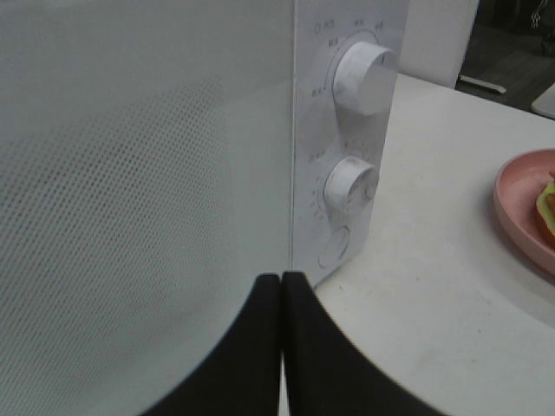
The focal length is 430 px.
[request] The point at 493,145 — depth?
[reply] approx. 543 mm
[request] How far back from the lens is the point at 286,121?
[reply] approx. 231 mm
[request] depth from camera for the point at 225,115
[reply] approx. 197 mm
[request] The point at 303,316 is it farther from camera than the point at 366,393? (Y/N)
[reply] Y
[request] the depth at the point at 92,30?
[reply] approx. 141 mm
